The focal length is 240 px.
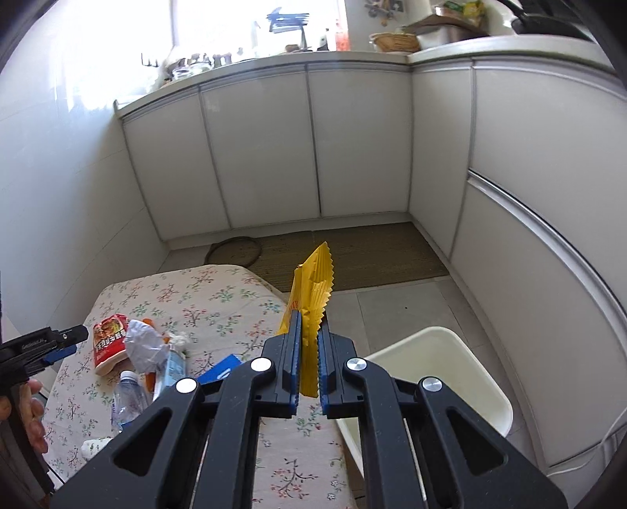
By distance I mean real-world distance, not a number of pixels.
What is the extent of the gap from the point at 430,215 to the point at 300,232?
0.569 metres

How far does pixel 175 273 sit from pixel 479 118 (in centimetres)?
83.4

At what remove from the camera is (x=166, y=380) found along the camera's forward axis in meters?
0.224

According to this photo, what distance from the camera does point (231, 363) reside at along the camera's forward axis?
0.941 feet

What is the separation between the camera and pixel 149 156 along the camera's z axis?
0.790m

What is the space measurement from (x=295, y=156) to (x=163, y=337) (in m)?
0.756

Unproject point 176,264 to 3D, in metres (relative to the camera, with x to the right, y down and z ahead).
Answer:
(-0.625, 0.026, 1.020)

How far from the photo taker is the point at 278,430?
0.795 feet

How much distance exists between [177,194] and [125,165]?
0.294 metres

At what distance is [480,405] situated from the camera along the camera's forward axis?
24.9cm

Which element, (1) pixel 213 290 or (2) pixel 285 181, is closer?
(1) pixel 213 290

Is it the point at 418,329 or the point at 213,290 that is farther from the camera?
the point at 418,329

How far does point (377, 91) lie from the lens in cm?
70.3

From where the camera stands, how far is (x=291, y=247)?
3.332 feet

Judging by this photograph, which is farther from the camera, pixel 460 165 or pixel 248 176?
pixel 248 176

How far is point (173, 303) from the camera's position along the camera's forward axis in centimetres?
43.4

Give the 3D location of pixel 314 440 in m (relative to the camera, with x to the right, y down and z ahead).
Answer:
(0.007, 0.217, 0.230)
